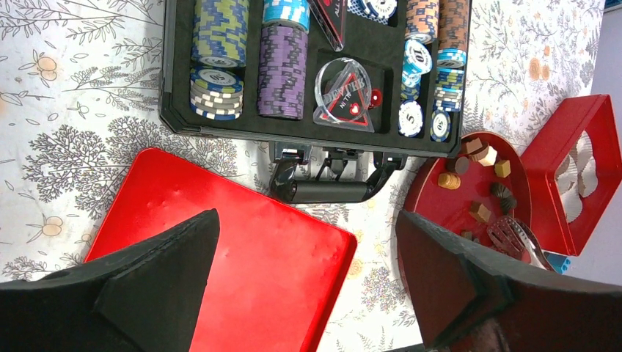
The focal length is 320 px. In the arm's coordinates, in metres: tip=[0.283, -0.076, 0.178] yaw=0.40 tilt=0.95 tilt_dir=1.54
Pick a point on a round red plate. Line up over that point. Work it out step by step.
Round red plate: pixel (435, 202)
Going straight down, the gripper lands at: (218, 192)
Error right in the picture ~ 0.302 m
Error up in the picture ~ -0.026 m
Picture right, in the arm's axes = (cos(yaw), sin(yaw)) = (cos(0.40), sin(0.40)) = (0.921, 0.389)
Picture up, in the arm's axes = (-sin(yaw), cos(yaw)) = (-0.389, 0.921)
Move = error right * picture right + error up * picture up = 0.302 * (0.921, 0.389) + (-0.026) * (-0.389, 0.921) = (0.288, 0.094) m
Target = tip + move = (0.283, -0.076) + (0.288, 0.094) = (0.571, 0.018) m
Length of the move = sqrt(0.288**2 + 0.094**2) = 0.303 m
Already lined up (within 0.02 m)? 0.303 >= 0.02, so no
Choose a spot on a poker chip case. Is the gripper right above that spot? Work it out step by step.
Poker chip case: pixel (374, 39)
Going straight down, the gripper lands at: (218, 192)
Error right in the picture ~ 0.136 m
Error up in the picture ~ 0.148 m
Picture right, in the arm's axes = (cos(yaw), sin(yaw)) = (cos(0.40), sin(0.40)) = (0.921, 0.389)
Picture up, in the arm's axes = (-sin(yaw), cos(yaw)) = (-0.389, 0.921)
Move = error right * picture right + error up * picture up = 0.136 * (0.921, 0.389) + 0.148 * (-0.389, 0.921) = (0.068, 0.189) m
Target = tip + move = (0.283, -0.076) + (0.068, 0.189) = (0.351, 0.113) m
Length of the move = sqrt(0.068**2 + 0.189**2) = 0.201 m
Lined up (within 0.02 m)? 0.201 >= 0.02, so no
